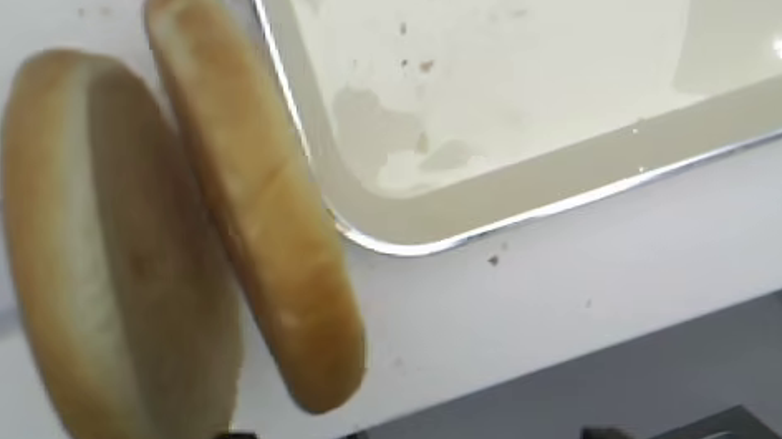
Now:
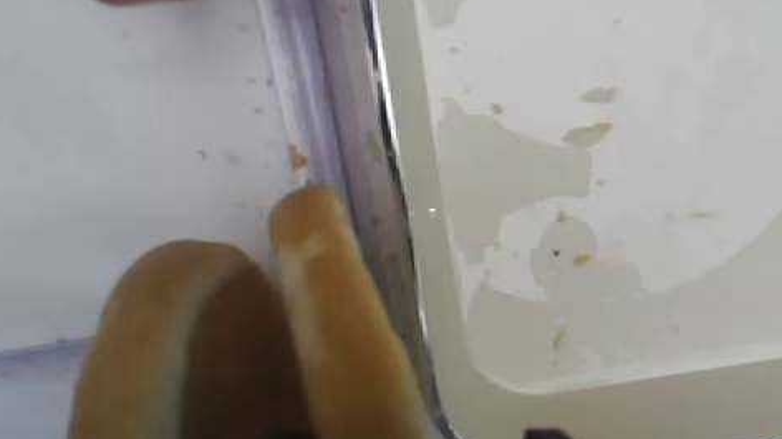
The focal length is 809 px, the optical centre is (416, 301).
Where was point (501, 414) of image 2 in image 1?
[382, 212]
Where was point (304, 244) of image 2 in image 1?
[170, 4]
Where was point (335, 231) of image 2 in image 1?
out of view
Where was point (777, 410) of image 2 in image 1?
[606, 166]
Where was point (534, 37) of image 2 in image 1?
out of view
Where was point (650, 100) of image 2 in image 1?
out of view
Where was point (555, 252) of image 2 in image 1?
[404, 62]
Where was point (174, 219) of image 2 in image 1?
hidden
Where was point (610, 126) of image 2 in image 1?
out of view
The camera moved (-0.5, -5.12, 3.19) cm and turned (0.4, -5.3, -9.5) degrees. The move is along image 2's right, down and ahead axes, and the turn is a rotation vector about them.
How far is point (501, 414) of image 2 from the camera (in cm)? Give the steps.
Match in image 1: (382, 212)
Lens distortion: small
With the camera's turn undone = (382, 212) rotated by (-0.4, 5.3, 9.5) degrees = (471, 219)
Disparity in y = 219 - 414 = -195 px
Pixels from centre = 219 - 301 = -82 px
Depth = (focal length · move down - pixels from centre · move ahead) / disparity = (809 · (-5.12) - (-82) · 3.19) / (-195) = (-4142.08 - (-261.58)) / (-195) = -3880.5 / (-195) = 19.9 cm
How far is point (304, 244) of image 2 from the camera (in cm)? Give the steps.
Match in image 1: (170, 4)
Lens distortion: small
With the camera's turn undone = (170, 4) rotated by (-0.4, 5.3, 9.5) degrees = (300, -13)
Disparity in y = -13 - 244 = -257 px
Pixels from centre = -13 - 301 = -314 px
Depth = (focal length · move down - pixels from centre · move ahead) / disparity = (809 · (-5.12) - (-314) · 3.19) / (-257) = (-4142.08 - (-1001.66)) / (-257) = -3140.42 / (-257) = 12.2 cm
